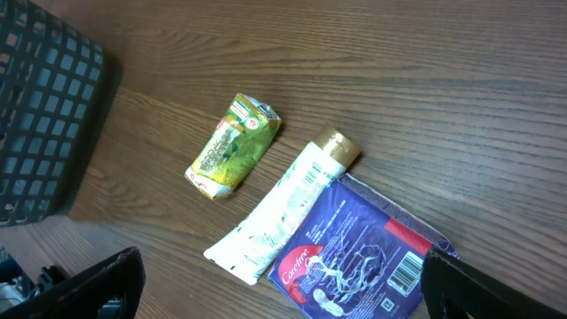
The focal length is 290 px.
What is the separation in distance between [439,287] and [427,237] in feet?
0.567

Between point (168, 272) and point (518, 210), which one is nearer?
point (518, 210)

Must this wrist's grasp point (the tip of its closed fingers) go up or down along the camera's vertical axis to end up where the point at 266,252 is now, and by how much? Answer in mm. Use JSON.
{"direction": "down", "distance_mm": 68}

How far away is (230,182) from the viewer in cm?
36.5

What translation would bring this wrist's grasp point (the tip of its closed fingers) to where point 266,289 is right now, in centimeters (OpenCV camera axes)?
(-1.8, 12.4, 25.2)

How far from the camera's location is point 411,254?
0.233m

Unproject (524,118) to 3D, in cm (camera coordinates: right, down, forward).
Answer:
(22.3, -3.6, 26.0)

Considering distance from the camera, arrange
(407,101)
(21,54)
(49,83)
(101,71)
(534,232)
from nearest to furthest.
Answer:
(534,232)
(407,101)
(21,54)
(49,83)
(101,71)

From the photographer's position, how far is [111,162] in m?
0.524

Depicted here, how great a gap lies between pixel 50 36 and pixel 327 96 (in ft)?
1.389

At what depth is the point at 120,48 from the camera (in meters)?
0.570

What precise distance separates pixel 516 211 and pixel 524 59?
0.142 meters

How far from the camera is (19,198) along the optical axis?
0.471m

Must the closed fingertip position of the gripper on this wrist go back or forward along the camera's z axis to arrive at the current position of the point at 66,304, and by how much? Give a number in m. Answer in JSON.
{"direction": "back", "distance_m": 0.032}

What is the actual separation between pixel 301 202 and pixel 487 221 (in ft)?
0.566

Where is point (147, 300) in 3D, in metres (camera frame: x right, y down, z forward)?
(-0.201, 0.216, 0.430)

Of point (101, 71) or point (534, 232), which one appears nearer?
point (534, 232)

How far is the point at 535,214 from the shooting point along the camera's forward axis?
246mm

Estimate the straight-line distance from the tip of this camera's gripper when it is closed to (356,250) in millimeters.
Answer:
174

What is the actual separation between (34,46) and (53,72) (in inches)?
1.62

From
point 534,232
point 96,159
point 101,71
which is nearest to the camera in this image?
point 534,232

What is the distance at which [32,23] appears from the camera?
40.8cm

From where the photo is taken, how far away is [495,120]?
10.63 inches

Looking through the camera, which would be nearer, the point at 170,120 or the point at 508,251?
the point at 508,251

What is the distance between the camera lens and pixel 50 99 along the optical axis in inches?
17.77

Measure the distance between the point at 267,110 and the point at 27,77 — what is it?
14.55 inches

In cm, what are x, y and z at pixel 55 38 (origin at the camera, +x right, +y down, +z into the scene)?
(-34.4, -18.2, 43.4)
